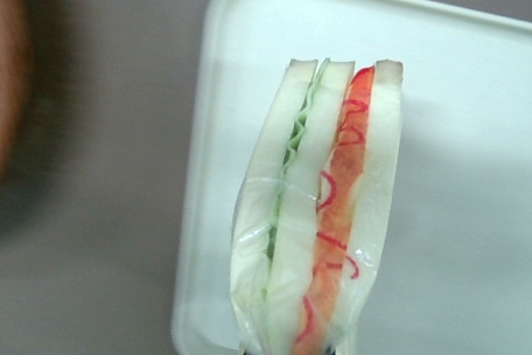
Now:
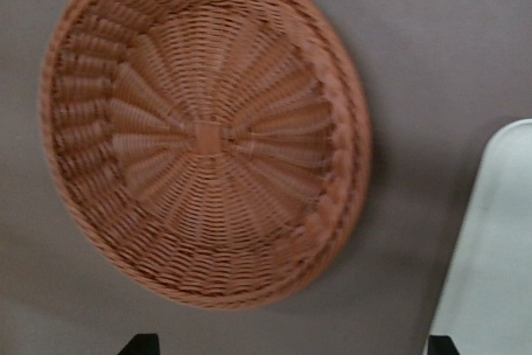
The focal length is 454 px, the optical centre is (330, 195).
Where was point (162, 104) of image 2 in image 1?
out of view
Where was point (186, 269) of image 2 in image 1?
out of view
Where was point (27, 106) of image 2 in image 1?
out of view
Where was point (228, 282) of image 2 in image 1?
out of view
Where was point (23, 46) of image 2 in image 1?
out of view
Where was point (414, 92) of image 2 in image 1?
out of view
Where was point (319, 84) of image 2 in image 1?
out of view
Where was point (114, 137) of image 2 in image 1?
out of view
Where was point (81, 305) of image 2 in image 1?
out of view
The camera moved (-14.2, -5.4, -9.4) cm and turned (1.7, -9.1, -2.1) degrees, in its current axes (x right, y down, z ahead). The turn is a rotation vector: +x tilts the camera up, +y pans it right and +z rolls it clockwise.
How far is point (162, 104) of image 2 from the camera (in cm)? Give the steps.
Match in image 1: out of view, so can't triangulate
Depth by eye ≈ 40.8 cm
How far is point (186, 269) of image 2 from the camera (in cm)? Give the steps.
Match in image 1: out of view, so can't triangulate
Depth by eye ≈ 42.3 cm
